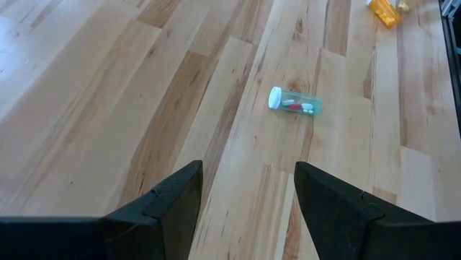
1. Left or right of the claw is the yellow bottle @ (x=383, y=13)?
Right for the yellow bottle @ (x=383, y=13).
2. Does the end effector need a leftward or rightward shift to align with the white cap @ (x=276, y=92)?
It's right for the white cap @ (x=276, y=92).
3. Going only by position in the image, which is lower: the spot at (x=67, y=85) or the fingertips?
The fingertips are lower in the image.
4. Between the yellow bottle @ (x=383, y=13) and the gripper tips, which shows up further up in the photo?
The yellow bottle @ (x=383, y=13) is further up in the photo.
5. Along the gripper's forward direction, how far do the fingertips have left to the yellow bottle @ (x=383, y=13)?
34.8 cm.
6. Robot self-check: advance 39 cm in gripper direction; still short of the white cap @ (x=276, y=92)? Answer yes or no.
no
